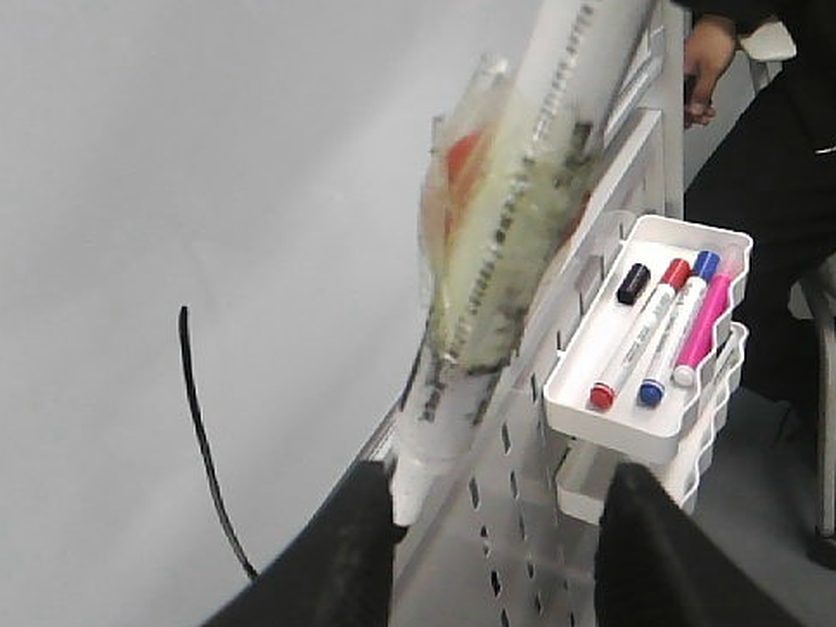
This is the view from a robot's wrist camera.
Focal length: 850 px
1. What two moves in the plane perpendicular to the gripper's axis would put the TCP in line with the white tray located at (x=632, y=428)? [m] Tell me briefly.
It's 0.084 metres to the right and 0.185 metres down.
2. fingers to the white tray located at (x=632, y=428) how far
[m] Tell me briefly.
About 0.397 metres straight-line.
